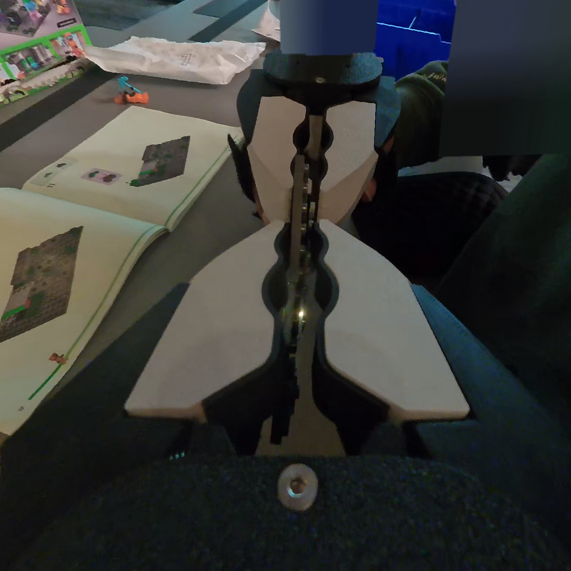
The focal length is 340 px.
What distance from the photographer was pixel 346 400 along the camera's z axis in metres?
0.070

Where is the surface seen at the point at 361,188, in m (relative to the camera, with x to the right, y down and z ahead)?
(0.035, -0.046, 0.153)

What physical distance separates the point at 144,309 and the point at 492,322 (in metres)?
0.259

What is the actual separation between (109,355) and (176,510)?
3.8cm

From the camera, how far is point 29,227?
0.321m

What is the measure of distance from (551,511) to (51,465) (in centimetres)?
7.7

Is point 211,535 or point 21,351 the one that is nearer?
point 211,535

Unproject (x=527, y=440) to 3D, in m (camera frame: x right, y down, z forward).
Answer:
(0.042, 0.027, 0.060)

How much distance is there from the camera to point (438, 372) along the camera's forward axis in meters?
0.072

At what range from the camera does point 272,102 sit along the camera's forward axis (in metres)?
0.180

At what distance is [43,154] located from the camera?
0.412 meters

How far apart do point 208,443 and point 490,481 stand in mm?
46

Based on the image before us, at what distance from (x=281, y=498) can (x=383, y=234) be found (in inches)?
11.89

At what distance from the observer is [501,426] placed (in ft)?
0.204

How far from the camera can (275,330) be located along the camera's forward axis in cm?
8.1

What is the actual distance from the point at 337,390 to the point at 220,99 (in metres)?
0.533

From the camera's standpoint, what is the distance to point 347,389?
6.9cm

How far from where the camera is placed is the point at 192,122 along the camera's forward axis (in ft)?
1.488

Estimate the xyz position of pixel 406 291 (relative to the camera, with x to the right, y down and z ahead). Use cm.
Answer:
(3.3, 0.1, 9.2)
